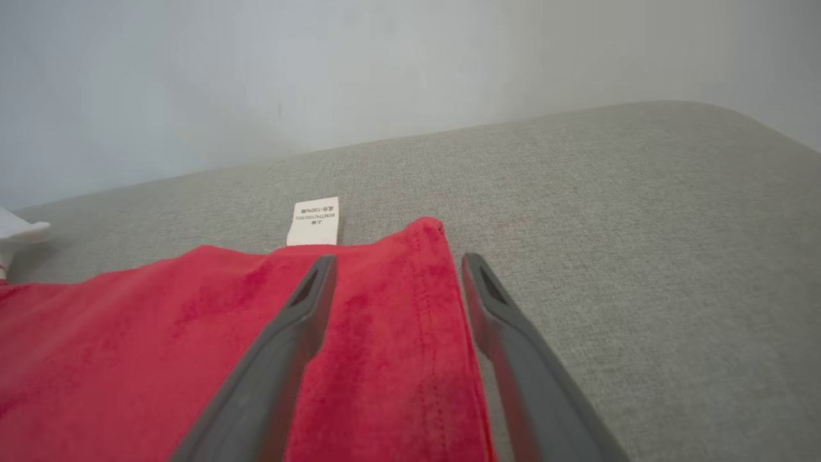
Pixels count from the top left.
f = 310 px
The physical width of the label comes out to 0.028 metres.
